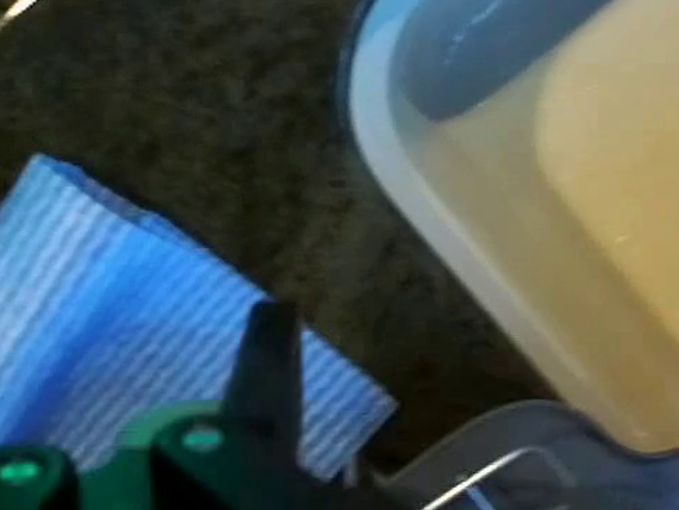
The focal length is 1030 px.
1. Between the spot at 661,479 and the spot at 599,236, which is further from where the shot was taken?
spot at 599,236
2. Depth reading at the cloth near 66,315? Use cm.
39.7
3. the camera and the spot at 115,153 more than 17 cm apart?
yep
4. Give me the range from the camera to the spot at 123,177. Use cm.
41.6
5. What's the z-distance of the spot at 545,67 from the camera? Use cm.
62.8
